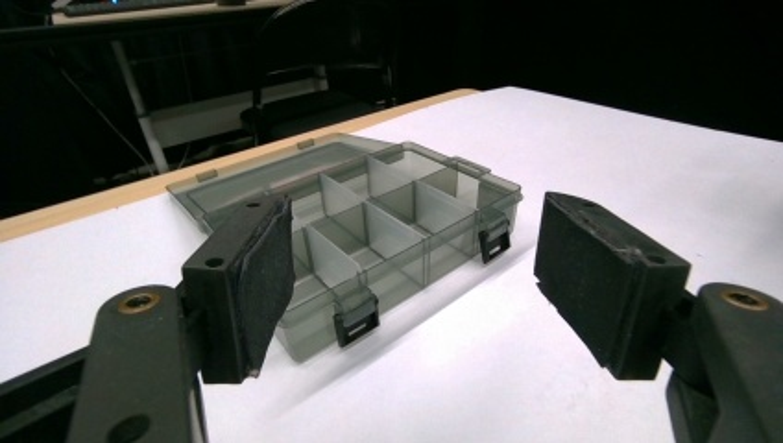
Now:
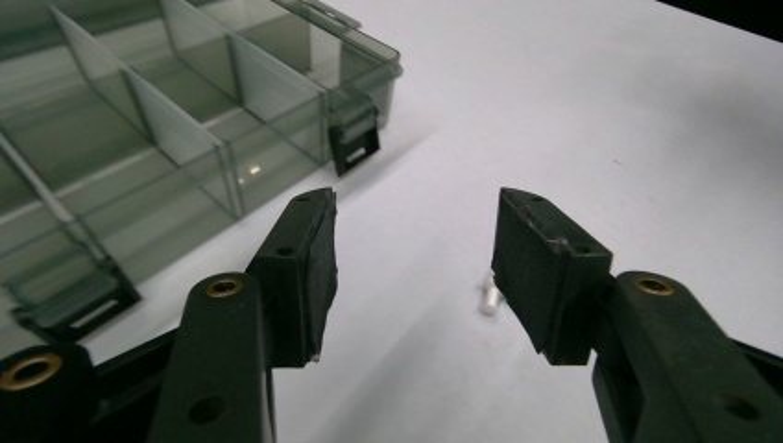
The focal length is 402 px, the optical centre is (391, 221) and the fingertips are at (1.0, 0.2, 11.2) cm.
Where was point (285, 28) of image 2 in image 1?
[443, 175]
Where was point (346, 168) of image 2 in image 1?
[489, 258]
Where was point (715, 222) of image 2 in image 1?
out of view
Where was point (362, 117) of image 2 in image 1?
[500, 225]
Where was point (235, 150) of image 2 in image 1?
[431, 242]
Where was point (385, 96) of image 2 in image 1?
[511, 213]
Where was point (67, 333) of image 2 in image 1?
[347, 336]
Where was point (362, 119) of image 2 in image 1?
[500, 226]
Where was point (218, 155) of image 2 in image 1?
[423, 244]
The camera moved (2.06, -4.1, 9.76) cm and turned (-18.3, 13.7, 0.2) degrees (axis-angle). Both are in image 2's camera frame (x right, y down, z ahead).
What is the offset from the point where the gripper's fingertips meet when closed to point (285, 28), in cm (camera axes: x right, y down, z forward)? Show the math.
Same point in image 1: (443, 175)
Lens distortion: small
Corrected for the turn = (443, 175) rotated by (18.3, -13.7, -0.2) degrees = (345, 35)
Parallax in x = 345 − 285 = 60 px
Pixels from centre = 345 − 391 = -46 px
Depth = (focal length × move right − pixels from centre × move ahead) / parallax = (402 × 2.06 − (-46) × 9.76) / 60 = (828.12 − (-448.96)) / 60 = 1277.08 / 60 = 21.3 cm
Right of the camera = (x − centre x) × depth / focal length = (285 − 391) × 21.3 / 402 = -5.6 cm
Down from the camera = (y − centre y) × depth / focal length = (28 − 221) × 21.3 / 402 = -10.2 cm
From the fingertips = (right, down, depth) − fingertips = (-5.6, -10.2, 21.3) − (1.0, 0.2, 11.2) = (-6.6, -10.4, 10.1) cm
If I closed now, would that point be between the fingertips? no
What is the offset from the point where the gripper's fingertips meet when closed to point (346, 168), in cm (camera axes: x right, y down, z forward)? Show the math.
Same point in image 1: (489, 258)
Lens distortion: small
Corrected for the turn = (489, 258) rotated by (18.3, -13.7, -0.2) degrees = (391, 128)
Parallax in x = 391 − 346 = 45 px
Pixels from centre = 391 − 391 = 0 px
Depth = (focal length × move right − pixels from centre × move ahead) / parallax = (402 × 2.06 − 0 × 9.76) / 45 = (828.12 − 0) / 45 = 828.12 / 45 = 18.4 cm
Right of the camera = (x − centre x) × depth / focal length = (346 − 391) × 18.4 / 402 = -2.1 cm
Down from the camera = (y − centre y) × depth / focal length = (168 − 221) × 18.4 / 402 = -2.4 cm
From the fingertips = (right, down, depth) − fingertips = (-2.1, -2.4, 18.4) − (1.0, 0.2, 11.2) = (-3.1, -2.6, 7.2) cm
If I closed now, would that point be between the fingertips? no
